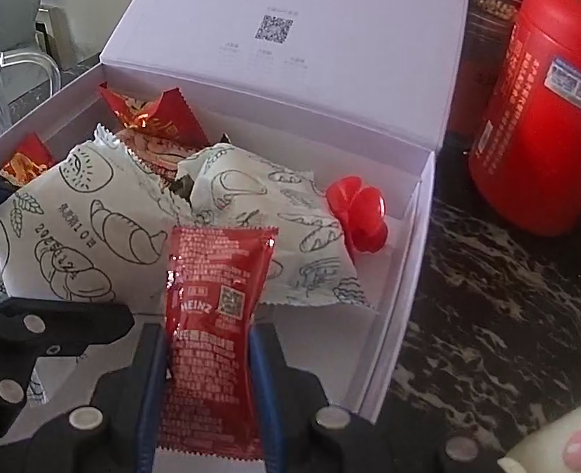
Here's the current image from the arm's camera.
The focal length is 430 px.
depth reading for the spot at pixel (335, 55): 23.3 cm
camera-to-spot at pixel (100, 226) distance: 14.2 cm
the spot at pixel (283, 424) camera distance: 7.9 cm
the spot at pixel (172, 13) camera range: 25.3 cm
